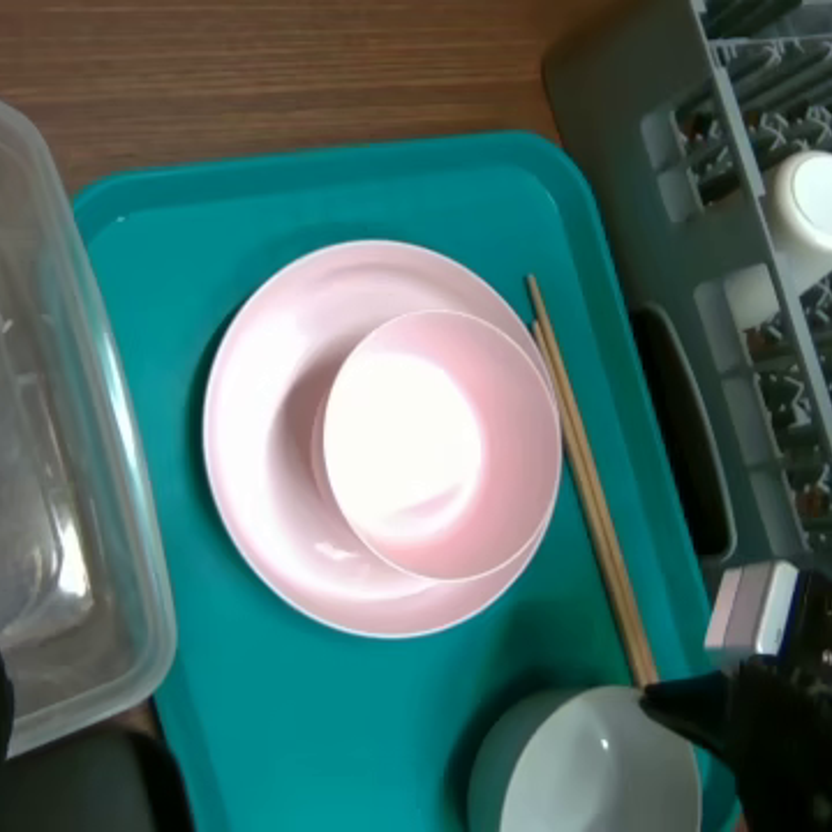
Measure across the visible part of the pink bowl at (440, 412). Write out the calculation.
Real size ≈ 12.3 cm
Edges: (442, 313), (442, 581)
Size in the image = 581 − 313 = 268 px
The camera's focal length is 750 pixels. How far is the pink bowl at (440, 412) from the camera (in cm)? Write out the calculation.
Depth = focal length × real size / size in the image = 750 × 12.3 / 268 = 34.4 cm
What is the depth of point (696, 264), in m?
0.401
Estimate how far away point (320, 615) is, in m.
0.327
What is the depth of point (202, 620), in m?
0.325
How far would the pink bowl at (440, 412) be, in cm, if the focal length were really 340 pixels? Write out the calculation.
Depth = focal length × real size / size in the image = 340 × 12.3 / 268 = 15.6 cm
